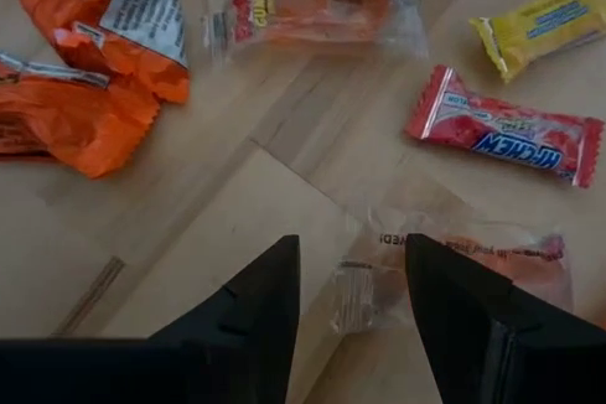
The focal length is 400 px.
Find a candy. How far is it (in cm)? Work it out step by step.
Position in the image: (549, 141)
Edge pixels: (420, 98), (597, 157)
Apparent span = √((597 - 420)² + (157 - 98)²) = 187 px
Real span ≈ 6.1 cm
Distance = focal length × real span / apparent span = 400 × 6.1 / 187 = 13.0 cm
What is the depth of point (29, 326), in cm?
10.8
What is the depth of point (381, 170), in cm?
12.8
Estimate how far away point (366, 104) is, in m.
0.13
